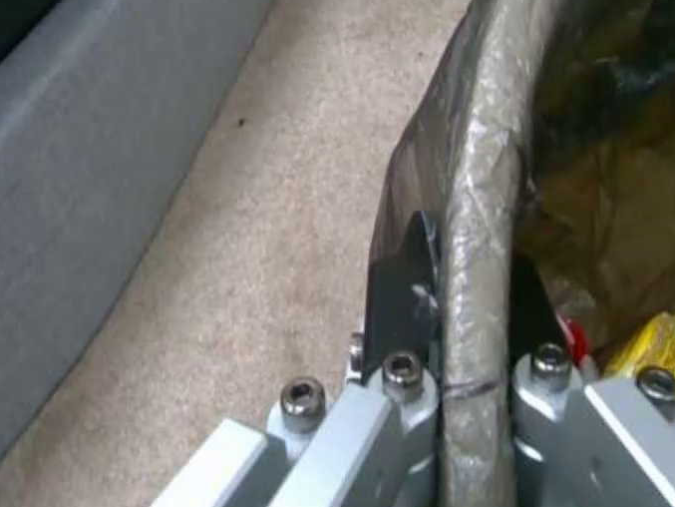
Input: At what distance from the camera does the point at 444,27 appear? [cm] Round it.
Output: Its depth is about 64 centimetres.
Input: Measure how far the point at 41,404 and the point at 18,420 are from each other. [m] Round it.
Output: About 0.02 metres.
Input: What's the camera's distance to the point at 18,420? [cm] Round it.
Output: Somewhere near 43 centimetres.
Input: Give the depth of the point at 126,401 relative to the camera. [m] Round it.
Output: It's about 0.44 metres away.
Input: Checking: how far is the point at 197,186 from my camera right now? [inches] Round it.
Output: Its depth is about 22 inches.
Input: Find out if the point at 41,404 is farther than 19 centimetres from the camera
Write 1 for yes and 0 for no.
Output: 1
